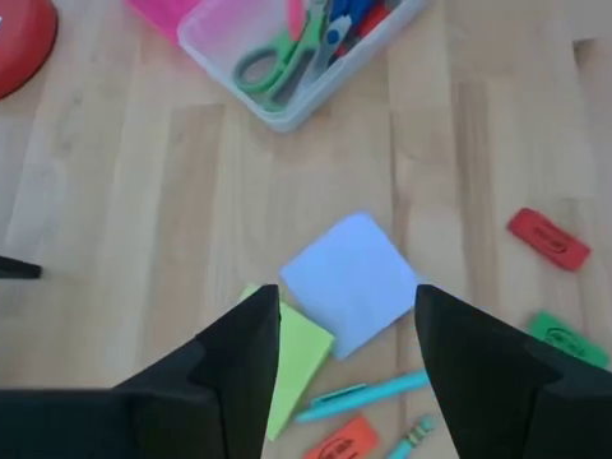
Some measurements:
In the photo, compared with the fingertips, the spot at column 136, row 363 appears lower.
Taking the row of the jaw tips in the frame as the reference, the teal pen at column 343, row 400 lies below it.
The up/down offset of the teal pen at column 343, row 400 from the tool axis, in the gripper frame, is 0.135 metres down.
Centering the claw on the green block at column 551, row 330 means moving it 0.139 metres to the right and 0.089 metres down.
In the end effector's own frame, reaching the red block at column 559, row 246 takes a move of 0.151 metres to the right, 0.044 metres down and 0.153 metres forward.
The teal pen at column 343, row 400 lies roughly 0.178 metres from the fingertips.
